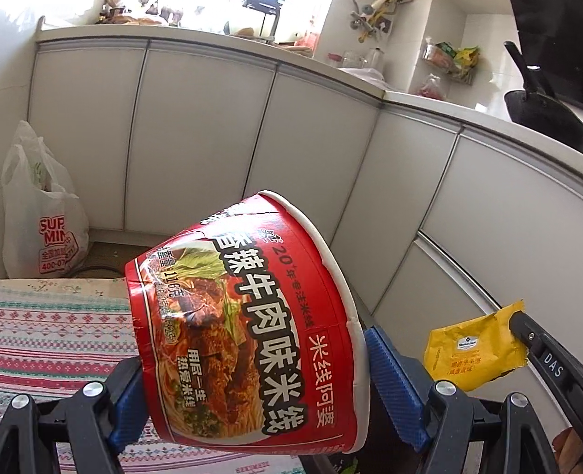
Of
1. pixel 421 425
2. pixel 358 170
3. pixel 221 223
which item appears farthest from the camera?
pixel 358 170

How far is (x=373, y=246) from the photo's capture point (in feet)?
2.99

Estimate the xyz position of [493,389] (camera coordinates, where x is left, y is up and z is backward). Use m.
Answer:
(-0.442, -0.310, -0.427)

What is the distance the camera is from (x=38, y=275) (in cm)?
57.2

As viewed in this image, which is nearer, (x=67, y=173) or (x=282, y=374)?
(x=282, y=374)

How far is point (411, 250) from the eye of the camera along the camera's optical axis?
2.465 feet

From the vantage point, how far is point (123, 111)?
67.6 centimetres

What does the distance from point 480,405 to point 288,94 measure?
0.91 meters

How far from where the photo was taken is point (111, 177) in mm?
760

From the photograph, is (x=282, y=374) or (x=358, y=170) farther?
(x=358, y=170)

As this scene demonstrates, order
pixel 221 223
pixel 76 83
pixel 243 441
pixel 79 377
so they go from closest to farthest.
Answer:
pixel 243 441, pixel 221 223, pixel 79 377, pixel 76 83

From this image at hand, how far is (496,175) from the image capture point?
513mm

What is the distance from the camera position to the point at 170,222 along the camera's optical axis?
35.92 inches

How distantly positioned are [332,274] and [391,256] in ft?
2.54

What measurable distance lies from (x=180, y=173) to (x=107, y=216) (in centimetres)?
30.1

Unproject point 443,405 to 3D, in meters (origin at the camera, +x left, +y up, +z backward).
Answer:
(-0.045, -0.047, -0.062)

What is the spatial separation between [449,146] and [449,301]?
15.62 inches

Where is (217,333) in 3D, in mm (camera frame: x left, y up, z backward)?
(24, -31, -87)

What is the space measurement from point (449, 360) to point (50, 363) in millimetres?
464

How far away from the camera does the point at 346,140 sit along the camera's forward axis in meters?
0.95

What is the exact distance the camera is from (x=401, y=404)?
74 millimetres

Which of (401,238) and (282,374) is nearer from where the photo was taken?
(282,374)

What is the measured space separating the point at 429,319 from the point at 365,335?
2.169 ft
